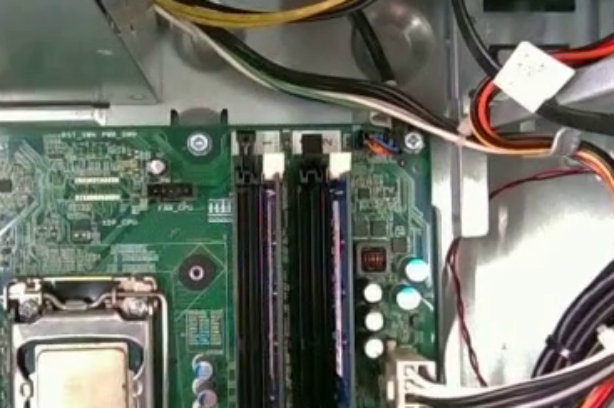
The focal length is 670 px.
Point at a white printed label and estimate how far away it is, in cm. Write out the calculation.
Pixel: (529, 77)
Opposite edges: (508, 57), (555, 94)
Apparent span = √((555 - 508)² + (94 - 57)²) = 60 px
Physical span ≈ 1.4 cm
Depth = focal length × physical span / apparent span = 670 × 1.4 / 60 = 15.6 cm
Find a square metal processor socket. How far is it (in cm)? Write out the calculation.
Pixel: (79, 403)
Opposite edges: (35, 395), (129, 392)
Apparent span = √((129 - 35)² + (395 - 392)²) = 94 px
Physical span ≈ 3.0 cm
Depth = focal length × physical span / apparent span = 670 × 3.0 / 94 = 21.4 cm
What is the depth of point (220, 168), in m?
0.223
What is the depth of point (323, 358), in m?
0.215
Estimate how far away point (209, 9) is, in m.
0.204
